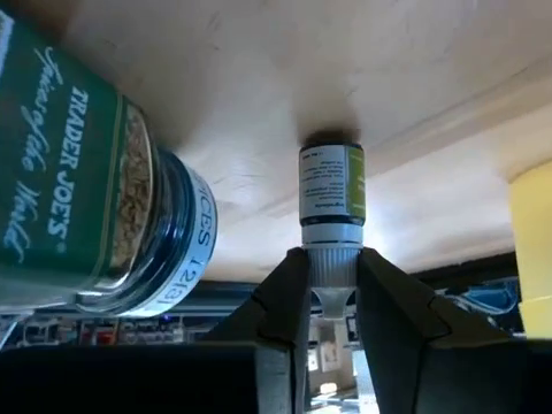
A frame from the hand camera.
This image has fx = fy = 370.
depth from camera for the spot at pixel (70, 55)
About 7.0 centimeters.

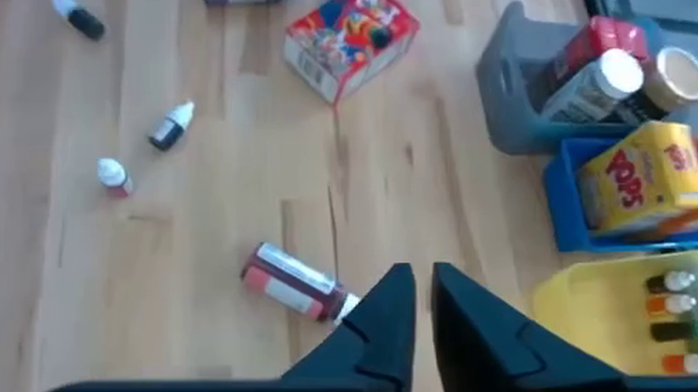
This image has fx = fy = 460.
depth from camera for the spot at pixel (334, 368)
About 6.1 centimeters.

